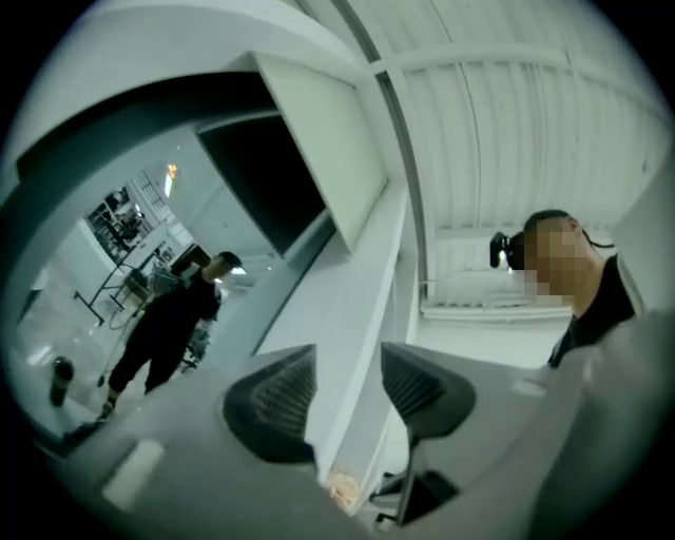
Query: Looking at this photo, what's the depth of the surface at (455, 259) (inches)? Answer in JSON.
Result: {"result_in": 68.2}
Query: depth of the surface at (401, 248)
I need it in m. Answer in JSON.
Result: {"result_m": 1.565}
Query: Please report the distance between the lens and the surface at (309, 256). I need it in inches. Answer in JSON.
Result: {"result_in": 30.5}
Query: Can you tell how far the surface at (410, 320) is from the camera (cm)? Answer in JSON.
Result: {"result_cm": 119.5}
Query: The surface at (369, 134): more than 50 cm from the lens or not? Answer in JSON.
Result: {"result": true}
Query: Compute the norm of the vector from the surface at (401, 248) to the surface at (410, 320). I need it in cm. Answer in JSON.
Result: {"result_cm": 72.8}
